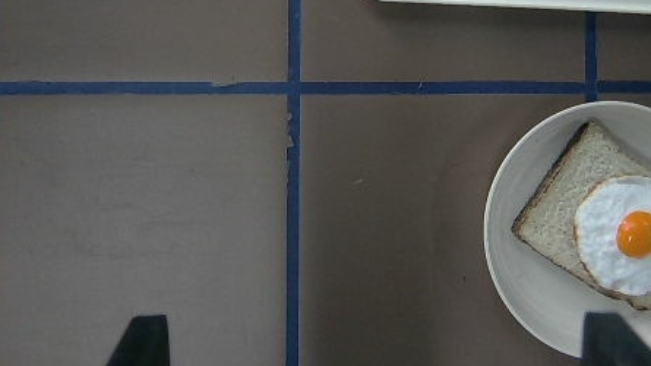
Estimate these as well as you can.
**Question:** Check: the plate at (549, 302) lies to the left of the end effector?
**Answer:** No

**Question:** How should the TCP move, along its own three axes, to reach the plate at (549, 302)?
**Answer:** 16.7 centimeters right / 15.1 centimeters down / 35.8 centimeters forward

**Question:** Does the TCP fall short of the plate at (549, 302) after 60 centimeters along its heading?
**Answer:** No

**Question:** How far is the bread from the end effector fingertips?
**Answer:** 41.6 centimeters

